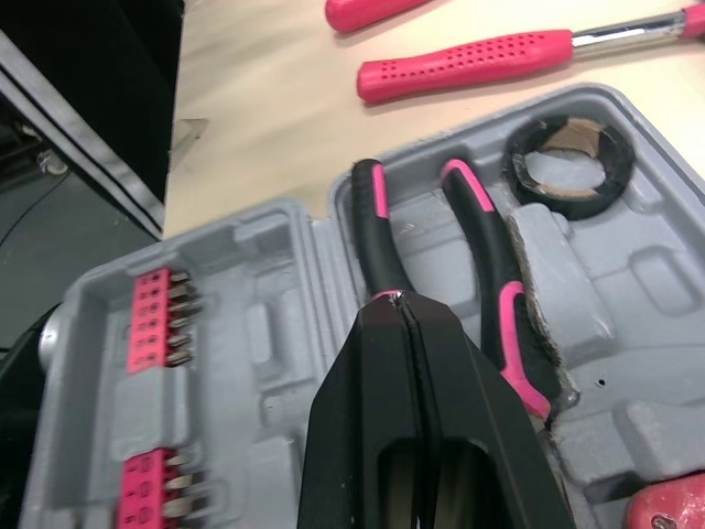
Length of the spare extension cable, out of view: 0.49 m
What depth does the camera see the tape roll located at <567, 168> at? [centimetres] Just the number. 17.2
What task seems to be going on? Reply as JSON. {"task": "picking up or putting away hand tools in a toolbox"}
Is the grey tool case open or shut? The grey tool case is open.
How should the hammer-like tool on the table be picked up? By its pink grip
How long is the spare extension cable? 0.49 m
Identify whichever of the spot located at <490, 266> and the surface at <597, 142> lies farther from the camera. surface at <597, 142>
